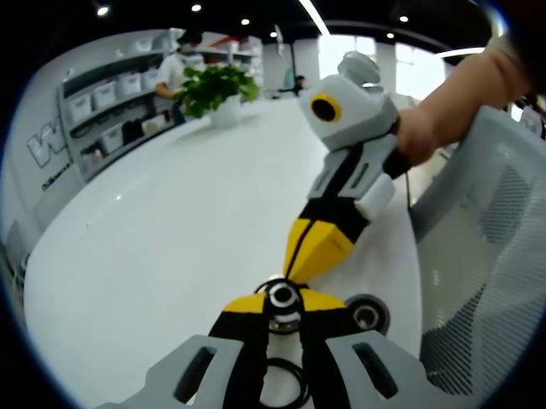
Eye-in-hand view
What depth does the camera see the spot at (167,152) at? Approx. 53.0 centimetres
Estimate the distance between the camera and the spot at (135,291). Approx. 14.0 centimetres
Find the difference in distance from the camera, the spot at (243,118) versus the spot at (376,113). Approx. 68.1 centimetres
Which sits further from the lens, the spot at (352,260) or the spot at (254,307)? The spot at (352,260)
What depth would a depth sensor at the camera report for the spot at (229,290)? Approx. 14.8 centimetres
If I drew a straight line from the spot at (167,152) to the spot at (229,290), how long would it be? Approx. 58.5 centimetres
